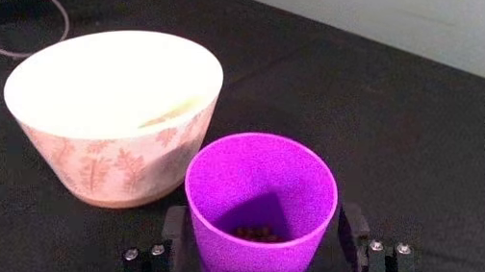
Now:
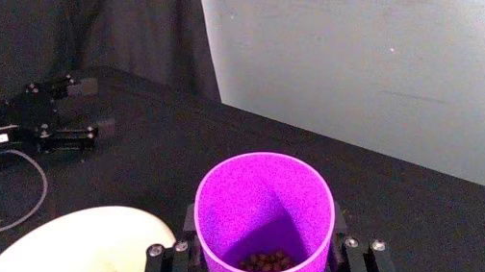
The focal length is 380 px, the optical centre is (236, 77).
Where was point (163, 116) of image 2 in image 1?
out of view
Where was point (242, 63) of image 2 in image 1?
out of view
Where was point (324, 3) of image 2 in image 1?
out of view
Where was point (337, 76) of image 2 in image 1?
out of view
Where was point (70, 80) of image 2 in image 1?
out of view
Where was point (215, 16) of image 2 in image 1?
out of view
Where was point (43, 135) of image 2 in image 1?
out of view
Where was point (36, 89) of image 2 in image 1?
out of view
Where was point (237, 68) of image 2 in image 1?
out of view
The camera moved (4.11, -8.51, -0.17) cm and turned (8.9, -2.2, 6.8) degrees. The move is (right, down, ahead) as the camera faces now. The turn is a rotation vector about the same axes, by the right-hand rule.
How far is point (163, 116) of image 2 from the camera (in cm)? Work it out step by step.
Same point in image 1: out of view, so can't triangulate
Depth ≈ 61.8 cm
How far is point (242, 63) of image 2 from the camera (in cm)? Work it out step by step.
Same point in image 1: out of view, so can't triangulate
Depth ≈ 99.8 cm
